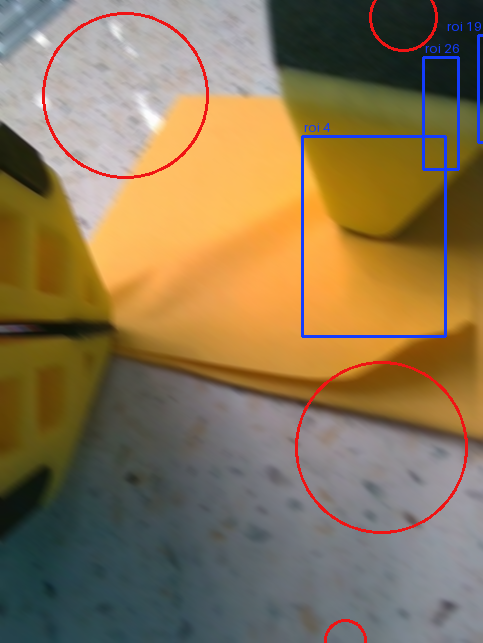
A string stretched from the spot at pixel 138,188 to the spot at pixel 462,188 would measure 8.8 centimetres.
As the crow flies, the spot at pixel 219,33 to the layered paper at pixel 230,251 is 11.8 centimetres.
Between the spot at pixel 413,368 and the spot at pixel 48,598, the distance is 7.6 centimetres.
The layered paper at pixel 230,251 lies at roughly 9.8 centimetres from the camera.
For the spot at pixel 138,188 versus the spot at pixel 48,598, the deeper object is the spot at pixel 138,188.
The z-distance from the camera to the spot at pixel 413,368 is 7.3 centimetres.
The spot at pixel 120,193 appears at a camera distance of 12.0 centimetres.
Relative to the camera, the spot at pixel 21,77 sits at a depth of 17.5 centimetres.
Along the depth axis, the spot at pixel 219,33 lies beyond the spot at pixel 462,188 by 6.6 centimetres.
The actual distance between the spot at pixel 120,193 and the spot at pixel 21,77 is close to 10.9 centimetres.
